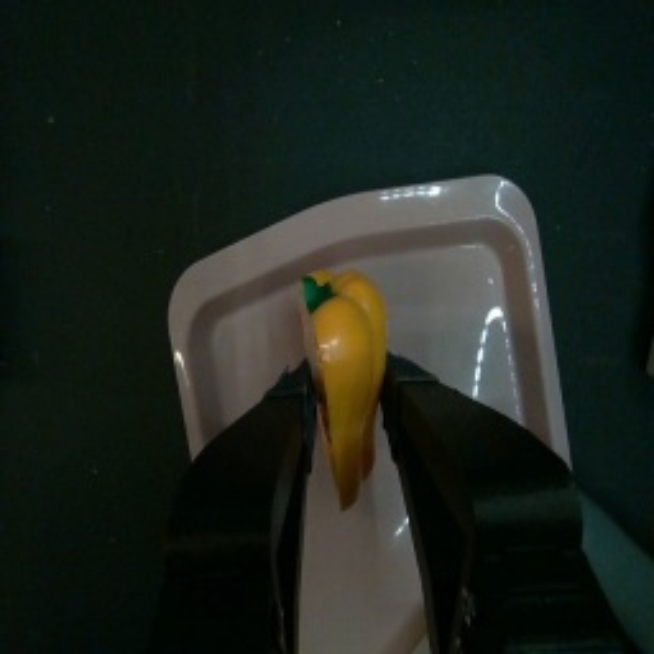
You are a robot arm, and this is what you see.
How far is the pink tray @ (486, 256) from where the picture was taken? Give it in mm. 170
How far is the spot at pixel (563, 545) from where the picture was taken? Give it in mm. 71
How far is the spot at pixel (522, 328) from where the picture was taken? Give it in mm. 165
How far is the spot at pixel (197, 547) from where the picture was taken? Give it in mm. 70
